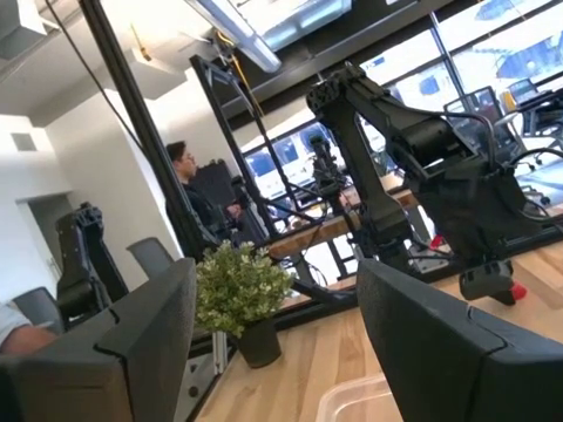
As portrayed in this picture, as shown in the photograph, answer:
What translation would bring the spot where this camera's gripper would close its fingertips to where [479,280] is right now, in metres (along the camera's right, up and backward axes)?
(0.238, -0.067, -0.374)

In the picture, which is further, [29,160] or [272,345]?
[29,160]

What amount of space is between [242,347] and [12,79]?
3.789 metres

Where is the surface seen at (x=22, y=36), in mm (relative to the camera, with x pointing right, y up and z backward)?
(-1642, 1107, -2269)

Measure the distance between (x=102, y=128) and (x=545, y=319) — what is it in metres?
4.227

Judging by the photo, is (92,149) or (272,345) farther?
(92,149)

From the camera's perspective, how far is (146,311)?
0.070m

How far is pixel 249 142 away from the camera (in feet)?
12.072

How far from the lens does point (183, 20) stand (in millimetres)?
3425

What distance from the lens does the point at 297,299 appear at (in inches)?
32.93

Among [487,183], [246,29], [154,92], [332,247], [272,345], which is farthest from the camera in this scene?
[154,92]

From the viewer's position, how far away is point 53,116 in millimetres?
3983

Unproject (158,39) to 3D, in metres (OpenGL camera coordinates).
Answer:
(-1.166, 1.633, -3.523)

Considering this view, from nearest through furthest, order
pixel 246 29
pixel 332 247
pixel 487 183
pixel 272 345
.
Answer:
pixel 487 183
pixel 272 345
pixel 332 247
pixel 246 29

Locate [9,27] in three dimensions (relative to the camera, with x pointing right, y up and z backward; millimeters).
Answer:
(-1654, 1120, -2170)

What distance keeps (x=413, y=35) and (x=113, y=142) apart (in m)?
3.427

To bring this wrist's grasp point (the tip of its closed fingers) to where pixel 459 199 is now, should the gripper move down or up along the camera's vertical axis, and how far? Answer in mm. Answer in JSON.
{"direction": "up", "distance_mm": 31}

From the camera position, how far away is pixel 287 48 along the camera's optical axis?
439.3 cm

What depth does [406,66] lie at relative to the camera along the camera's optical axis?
426.3 centimetres

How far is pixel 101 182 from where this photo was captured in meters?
3.964

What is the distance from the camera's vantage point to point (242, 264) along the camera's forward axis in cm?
64.5

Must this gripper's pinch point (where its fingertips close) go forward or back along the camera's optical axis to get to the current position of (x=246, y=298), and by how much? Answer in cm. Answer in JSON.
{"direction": "forward", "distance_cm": 50.5}

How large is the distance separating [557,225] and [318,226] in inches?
47.52

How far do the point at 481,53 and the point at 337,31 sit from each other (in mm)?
1529

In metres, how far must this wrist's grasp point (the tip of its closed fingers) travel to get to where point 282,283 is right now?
0.541

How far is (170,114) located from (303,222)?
281.3 centimetres

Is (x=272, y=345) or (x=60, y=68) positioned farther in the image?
(x=60, y=68)
